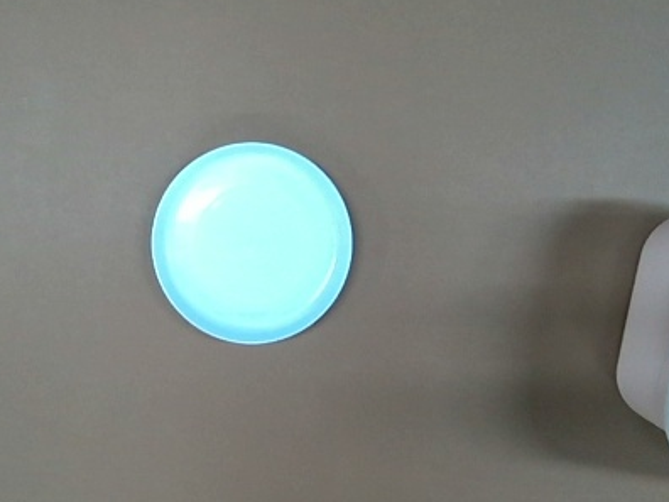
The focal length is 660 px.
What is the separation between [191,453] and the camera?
621 mm

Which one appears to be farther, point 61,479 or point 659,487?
point 659,487

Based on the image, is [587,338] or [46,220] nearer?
[46,220]

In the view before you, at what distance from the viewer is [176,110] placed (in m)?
0.614

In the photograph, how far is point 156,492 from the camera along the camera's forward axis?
0.619m

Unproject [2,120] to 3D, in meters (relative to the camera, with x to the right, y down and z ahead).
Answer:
(-0.314, -0.124, 0.602)

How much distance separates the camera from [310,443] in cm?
63.1

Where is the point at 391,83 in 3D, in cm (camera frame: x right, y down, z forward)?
(5.1, -15.5, 62.9)

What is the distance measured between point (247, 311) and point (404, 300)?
15.1 centimetres

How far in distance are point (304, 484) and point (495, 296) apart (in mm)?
260

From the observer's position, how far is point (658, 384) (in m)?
0.558

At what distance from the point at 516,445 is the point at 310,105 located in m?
0.384

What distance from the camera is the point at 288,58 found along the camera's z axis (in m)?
0.621

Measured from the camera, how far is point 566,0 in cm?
64.0

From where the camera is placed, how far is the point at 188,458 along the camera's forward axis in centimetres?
62.1

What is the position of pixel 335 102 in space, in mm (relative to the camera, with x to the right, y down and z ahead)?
(-1, -138, 626)

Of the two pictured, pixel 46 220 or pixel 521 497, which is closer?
pixel 46 220

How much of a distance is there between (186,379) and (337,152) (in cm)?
26.0

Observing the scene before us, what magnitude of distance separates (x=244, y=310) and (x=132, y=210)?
142mm

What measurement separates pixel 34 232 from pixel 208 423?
249 millimetres

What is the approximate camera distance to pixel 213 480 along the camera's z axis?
624 mm
